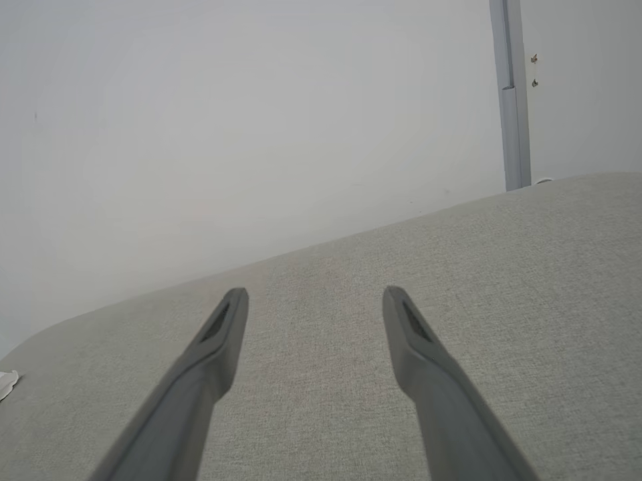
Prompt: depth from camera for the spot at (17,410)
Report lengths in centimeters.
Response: I'd estimate 37.8 cm.

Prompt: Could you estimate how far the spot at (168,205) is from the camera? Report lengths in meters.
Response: Maybe 0.615 m.

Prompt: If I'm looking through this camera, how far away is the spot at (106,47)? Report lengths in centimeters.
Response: I'd estimate 48.5 cm.

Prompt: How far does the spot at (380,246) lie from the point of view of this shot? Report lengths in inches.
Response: It's roughly 16.1 in from the lens.

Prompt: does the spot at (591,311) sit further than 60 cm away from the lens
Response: no

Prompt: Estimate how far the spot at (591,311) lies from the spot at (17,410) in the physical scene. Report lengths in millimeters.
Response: My estimate is 606 mm.

